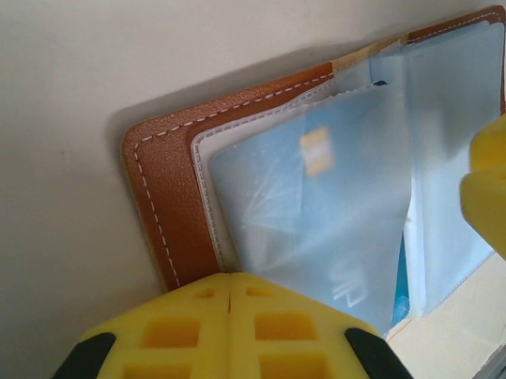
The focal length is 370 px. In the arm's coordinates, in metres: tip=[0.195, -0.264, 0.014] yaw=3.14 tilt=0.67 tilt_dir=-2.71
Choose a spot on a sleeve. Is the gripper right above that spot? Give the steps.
Sleeve: pixel (317, 202)
Where the gripper would land: (225, 287)
Offset right in the image ≈ 0.022 m
Offset up in the image ≈ 0.021 m
Image right, in the arm's axes = (cos(yaw), sin(yaw)) = (cos(3.14), sin(3.14)) = (-1.000, 0.002)
Image up, in the arm's axes = (-sin(yaw), cos(yaw)) = (-0.002, -1.000)
Move = offset right × image right + offset up × image up = 0.022 × (-1.000, 0.002) + 0.021 × (-0.002, -1.000) = (-0.022, -0.021) m
Goal = tip + move = (0.195, -0.264) + (-0.022, -0.021) = (0.173, -0.285) m
Length of the move = √((-0.022)² + (-0.021)²) = 0.030 m
Lined up (within 0.02 m)? 0.030 ≥ 0.02, so no
